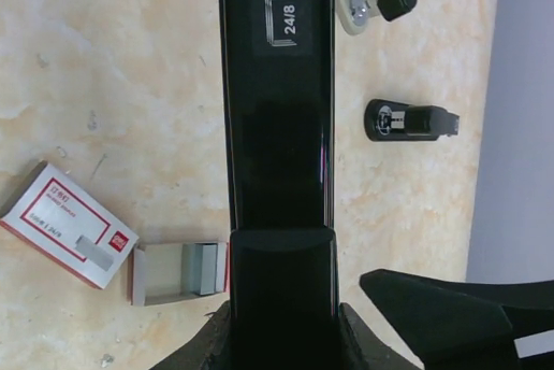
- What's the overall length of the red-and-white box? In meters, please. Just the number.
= 0.068
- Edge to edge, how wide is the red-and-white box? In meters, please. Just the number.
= 0.038
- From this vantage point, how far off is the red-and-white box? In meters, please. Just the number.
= 0.243
